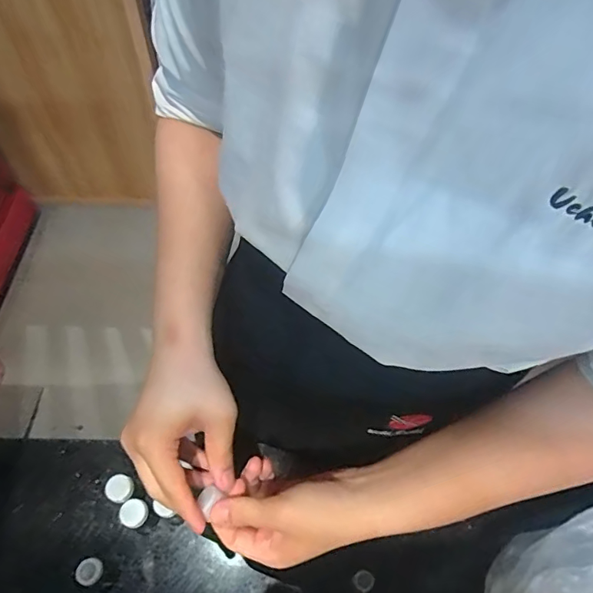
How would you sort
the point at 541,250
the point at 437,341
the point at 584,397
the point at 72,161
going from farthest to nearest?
1. the point at 72,161
2. the point at 584,397
3. the point at 437,341
4. the point at 541,250

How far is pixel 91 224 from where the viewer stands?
183.0cm

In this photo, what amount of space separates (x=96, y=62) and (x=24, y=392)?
3.390 feet

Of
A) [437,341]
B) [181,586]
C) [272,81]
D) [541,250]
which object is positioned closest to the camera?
[541,250]

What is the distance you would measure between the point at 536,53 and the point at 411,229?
0.320 feet

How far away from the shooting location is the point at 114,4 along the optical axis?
1.316m

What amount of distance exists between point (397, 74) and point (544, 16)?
0.191 feet

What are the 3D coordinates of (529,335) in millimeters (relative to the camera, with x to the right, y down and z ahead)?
(133, 22, 269)

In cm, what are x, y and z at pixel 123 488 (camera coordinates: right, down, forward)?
(-17.9, 19.8, 48.8)

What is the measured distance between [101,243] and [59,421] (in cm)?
68.2

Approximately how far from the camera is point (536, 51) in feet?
0.600

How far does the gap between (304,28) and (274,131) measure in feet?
0.199

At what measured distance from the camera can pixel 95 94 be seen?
148.1 cm

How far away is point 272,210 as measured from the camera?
12.26 inches

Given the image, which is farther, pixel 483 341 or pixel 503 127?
pixel 483 341

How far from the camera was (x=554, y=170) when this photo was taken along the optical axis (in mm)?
205

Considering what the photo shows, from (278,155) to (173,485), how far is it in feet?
0.831

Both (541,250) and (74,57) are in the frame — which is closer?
(541,250)

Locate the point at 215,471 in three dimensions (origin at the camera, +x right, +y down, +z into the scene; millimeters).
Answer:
(-65, 141, 381)

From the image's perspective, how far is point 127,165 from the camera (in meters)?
1.779

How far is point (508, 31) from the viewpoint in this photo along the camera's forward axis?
0.183 metres

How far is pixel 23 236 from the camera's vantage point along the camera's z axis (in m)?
1.769

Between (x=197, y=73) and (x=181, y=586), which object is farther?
(x=181, y=586)
